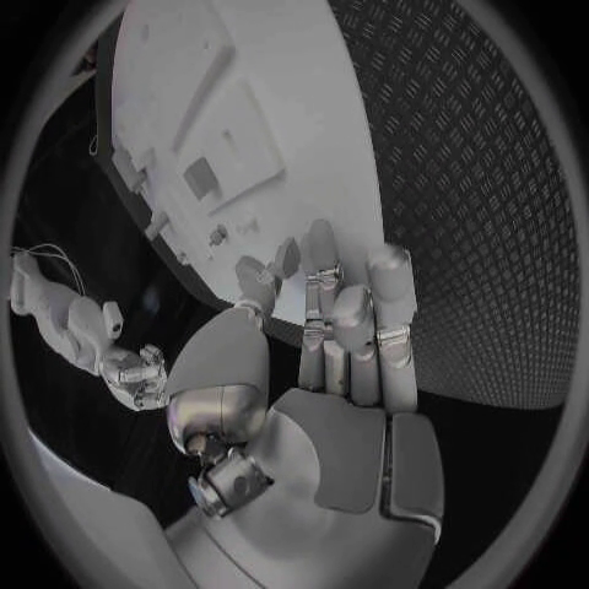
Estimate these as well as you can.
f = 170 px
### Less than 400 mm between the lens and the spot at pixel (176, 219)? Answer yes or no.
yes

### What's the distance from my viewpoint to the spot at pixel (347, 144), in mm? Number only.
67

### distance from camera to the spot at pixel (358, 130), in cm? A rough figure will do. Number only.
6

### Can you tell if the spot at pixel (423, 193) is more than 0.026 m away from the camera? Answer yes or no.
yes

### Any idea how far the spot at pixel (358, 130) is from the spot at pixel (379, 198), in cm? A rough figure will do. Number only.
3

